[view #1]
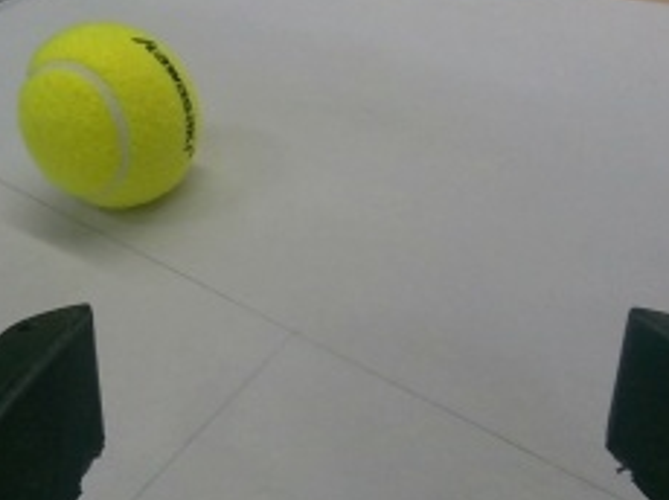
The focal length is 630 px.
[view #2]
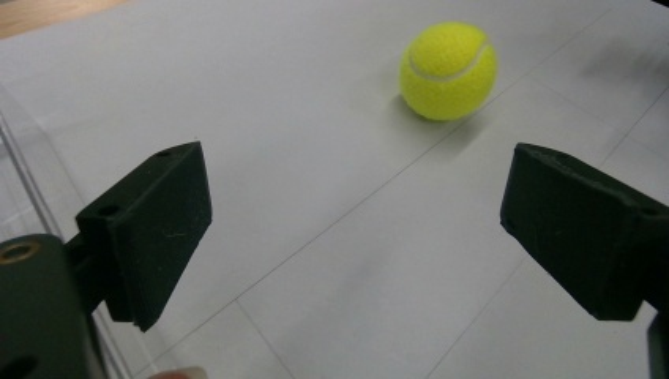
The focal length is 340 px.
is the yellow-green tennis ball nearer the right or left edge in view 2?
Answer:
right
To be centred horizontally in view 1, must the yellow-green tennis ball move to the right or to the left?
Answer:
right
